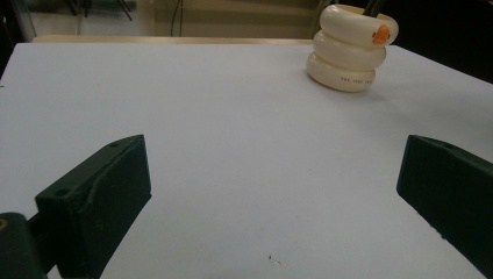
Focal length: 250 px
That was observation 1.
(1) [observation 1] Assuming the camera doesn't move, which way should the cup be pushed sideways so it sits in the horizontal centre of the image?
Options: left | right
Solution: left
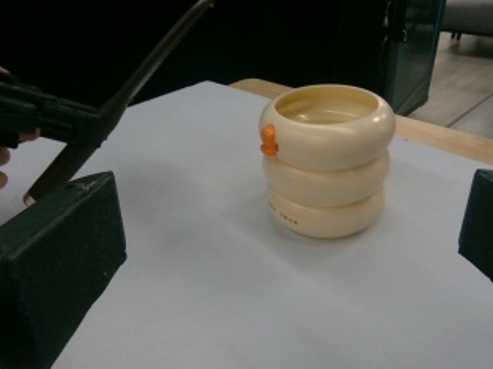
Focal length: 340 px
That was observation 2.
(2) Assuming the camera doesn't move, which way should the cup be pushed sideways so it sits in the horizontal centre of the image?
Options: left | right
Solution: left
